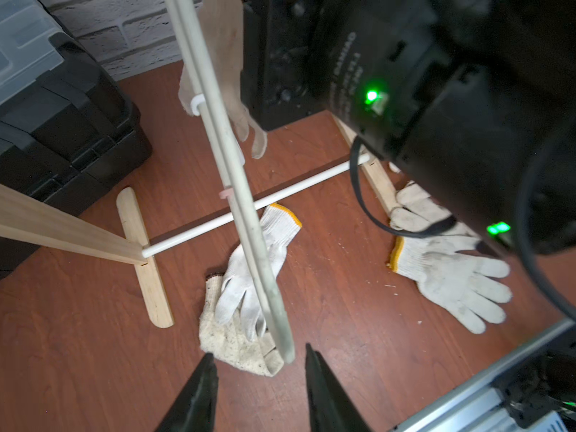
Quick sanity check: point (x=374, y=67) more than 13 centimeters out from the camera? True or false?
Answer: false
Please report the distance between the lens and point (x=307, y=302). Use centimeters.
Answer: approx. 40.6 centimeters
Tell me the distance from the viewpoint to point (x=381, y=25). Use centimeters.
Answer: approx. 8.5 centimeters
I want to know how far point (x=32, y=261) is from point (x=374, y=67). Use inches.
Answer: approx. 20.9 inches
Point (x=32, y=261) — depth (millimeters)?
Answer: approx. 353 millimeters
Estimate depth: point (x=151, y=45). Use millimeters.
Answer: approx. 442 millimeters
